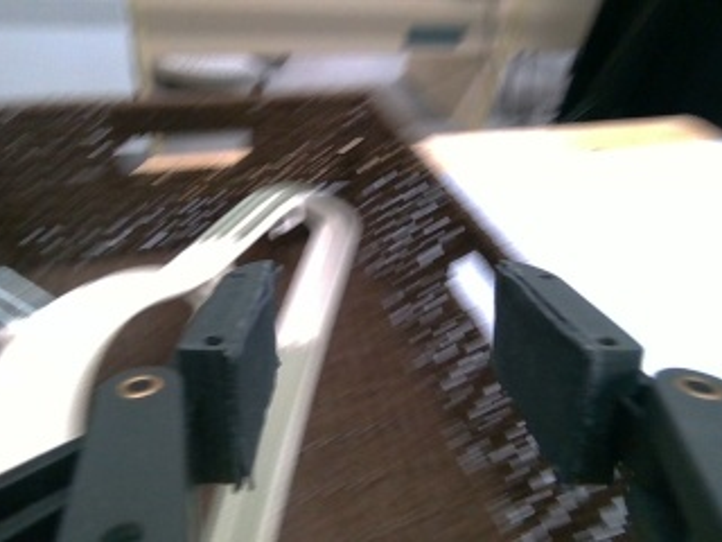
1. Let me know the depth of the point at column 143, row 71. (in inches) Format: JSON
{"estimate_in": 50.1}
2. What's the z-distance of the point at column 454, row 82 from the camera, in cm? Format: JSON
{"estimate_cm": 189.7}
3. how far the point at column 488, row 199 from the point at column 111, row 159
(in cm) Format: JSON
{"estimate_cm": 33.7}
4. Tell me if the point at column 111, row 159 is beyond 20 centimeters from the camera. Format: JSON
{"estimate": true}
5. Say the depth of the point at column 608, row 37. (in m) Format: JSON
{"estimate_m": 1.428}
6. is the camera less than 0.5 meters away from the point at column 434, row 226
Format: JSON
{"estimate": true}
